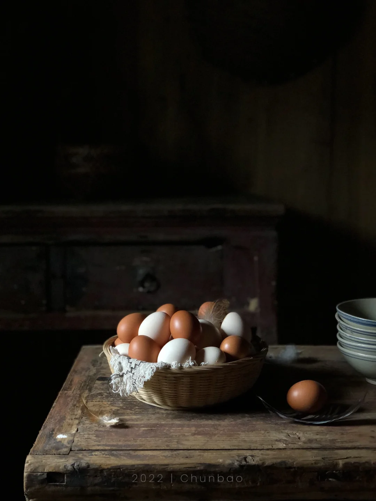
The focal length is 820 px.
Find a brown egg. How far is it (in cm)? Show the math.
Position in the image: (307, 396)
Edge pixels: (287, 397), (327, 395)
Size in pixels = sqrt((327 - 287)^2 + (397 - 395)^2) = 40 px
Real size ≈ 5.9 cm
Depth = focal length * real size / size in pixels = 820 * 5.9 / 40 = 121.0 cm
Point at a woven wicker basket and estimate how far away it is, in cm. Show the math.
Position in the image: (197, 382)
Edge pixels: (112, 370), (258, 376)
Size in pixels = sqrt((258 - 112)^2 + (376 - 370)^2) = 146 px
Real size ≈ 21.2 cm
Depth = focal length * real size / size in pixels = 820 * 21.2 / 146 = 119.1 cm
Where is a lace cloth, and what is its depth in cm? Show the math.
Position in the image: (135, 372)
Edge pixels: (110, 377), (195, 362)
Size in pixels = sqrt((195 - 110)^2 + (377 - 362)^2) = 86 px
Real size ≈ 12.3 cm
Depth = focal length * real size / size in pixels = 820 * 12.3 / 86 = 117.3 cm
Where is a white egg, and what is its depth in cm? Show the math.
Position in the image: (177, 351)
Edge pixels: (158, 355), (195, 347)
Size in pixels = sqrt((195 - 158)^2 + (355 - 347)^2) = 38 px
Real size ≈ 5.4 cm
Depth = focal length * real size / size in pixels = 820 * 5.4 / 38 = 116.5 cm
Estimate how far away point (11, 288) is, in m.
1.80
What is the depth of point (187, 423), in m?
1.19
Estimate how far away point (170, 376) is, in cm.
116.7
